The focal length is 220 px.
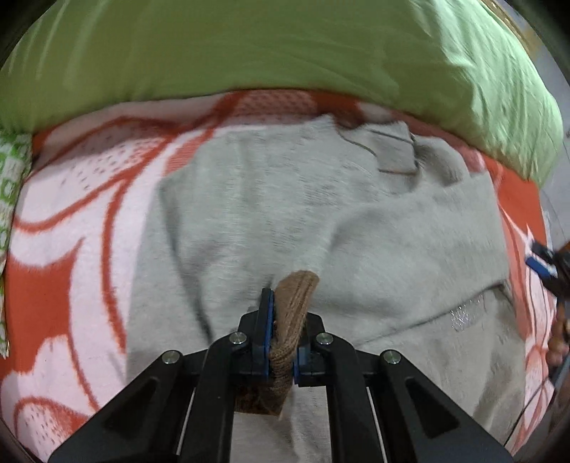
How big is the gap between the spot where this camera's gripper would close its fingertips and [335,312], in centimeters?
5.3

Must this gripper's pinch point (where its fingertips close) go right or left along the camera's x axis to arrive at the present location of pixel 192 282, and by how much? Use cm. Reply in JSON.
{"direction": "left", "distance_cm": 7.0}

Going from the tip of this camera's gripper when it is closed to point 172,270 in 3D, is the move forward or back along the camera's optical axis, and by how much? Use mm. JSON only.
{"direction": "forward", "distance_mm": 28}

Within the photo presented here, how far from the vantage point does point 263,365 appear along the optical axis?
0.071 m

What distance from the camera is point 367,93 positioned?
8.51 inches

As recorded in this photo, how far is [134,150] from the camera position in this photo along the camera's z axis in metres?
0.221

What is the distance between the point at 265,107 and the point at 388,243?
0.207 m

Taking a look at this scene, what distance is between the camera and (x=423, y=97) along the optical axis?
7.88 inches

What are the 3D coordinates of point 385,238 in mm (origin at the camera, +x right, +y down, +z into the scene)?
(93, 2, 178)

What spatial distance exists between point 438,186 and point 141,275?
317 millimetres

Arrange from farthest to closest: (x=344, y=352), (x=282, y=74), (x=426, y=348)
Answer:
(x=282, y=74), (x=426, y=348), (x=344, y=352)

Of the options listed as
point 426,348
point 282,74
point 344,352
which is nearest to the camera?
point 344,352

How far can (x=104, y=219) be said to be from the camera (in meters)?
0.185

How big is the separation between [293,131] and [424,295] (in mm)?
218

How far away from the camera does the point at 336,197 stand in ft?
0.653

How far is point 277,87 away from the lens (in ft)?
0.705

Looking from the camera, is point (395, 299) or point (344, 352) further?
point (395, 299)

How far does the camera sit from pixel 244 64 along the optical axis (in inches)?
7.15

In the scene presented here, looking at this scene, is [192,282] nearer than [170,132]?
Yes

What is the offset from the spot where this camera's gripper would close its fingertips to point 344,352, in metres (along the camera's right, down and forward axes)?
(0.024, 0.009, -0.060)

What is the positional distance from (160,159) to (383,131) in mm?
270

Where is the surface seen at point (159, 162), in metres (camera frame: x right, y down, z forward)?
(-0.145, -0.087, 0.216)

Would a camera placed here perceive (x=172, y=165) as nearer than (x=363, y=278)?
No

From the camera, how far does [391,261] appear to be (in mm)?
169

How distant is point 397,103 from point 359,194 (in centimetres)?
16.0

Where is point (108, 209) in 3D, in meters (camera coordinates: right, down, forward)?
(-0.200, -0.030, 0.190)

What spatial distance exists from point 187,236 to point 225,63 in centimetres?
19.1
